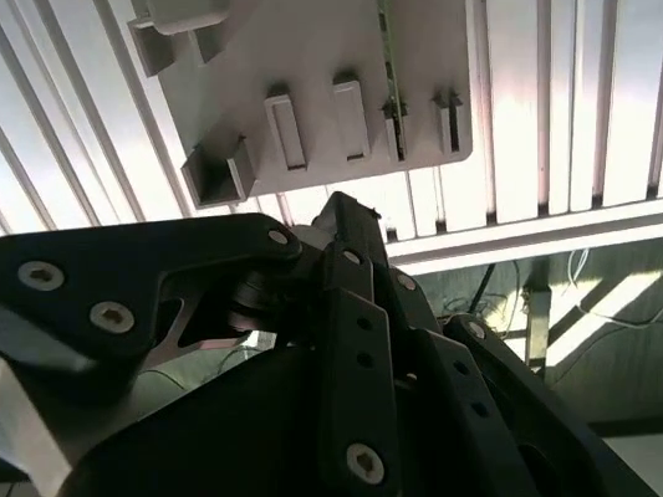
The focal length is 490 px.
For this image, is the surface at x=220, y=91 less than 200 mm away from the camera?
no
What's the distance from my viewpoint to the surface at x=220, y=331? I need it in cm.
Looks like 11.0 cm.
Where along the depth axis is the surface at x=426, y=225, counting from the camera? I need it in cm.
Somewhere near 39.8 cm.
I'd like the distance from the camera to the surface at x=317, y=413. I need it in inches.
That's 2.9 in.
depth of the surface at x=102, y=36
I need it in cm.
32.5 cm from the camera.
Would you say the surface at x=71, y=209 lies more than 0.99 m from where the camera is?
no
